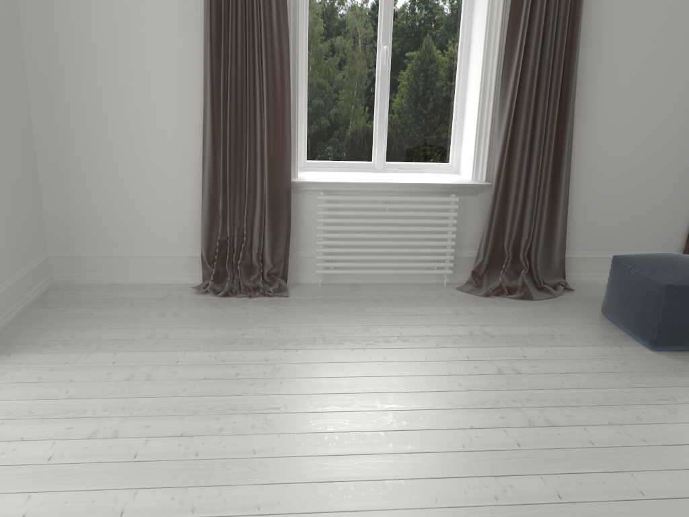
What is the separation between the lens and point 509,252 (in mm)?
3789

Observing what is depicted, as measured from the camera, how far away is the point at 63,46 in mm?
3356

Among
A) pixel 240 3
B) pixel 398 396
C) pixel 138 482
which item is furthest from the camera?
pixel 240 3

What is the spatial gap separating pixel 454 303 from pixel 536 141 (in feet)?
3.61

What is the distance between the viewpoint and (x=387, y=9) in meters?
3.76

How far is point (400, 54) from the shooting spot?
388 centimetres

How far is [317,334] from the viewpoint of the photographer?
3.12 metres

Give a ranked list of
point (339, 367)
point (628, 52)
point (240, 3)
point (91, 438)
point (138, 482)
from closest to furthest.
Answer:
point (138, 482) → point (91, 438) → point (339, 367) → point (240, 3) → point (628, 52)

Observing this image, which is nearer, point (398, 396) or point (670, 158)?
point (398, 396)

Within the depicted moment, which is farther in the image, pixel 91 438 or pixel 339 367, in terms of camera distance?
pixel 339 367

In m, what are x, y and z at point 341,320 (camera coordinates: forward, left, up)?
(3.31, 0.02, -0.34)

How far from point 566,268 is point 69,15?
3.42 meters

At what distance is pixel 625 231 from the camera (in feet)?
13.2

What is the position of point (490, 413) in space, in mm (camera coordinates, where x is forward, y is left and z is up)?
(2423, -591, -630)

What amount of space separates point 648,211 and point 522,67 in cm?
135

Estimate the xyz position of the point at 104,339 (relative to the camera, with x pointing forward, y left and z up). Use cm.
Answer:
(298, 120, -40)

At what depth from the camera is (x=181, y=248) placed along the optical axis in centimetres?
376

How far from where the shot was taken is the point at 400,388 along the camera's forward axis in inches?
102

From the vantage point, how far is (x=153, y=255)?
3.74 metres

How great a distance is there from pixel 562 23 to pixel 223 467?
9.82 feet

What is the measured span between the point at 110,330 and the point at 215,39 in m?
1.68

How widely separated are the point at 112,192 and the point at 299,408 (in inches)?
78.5
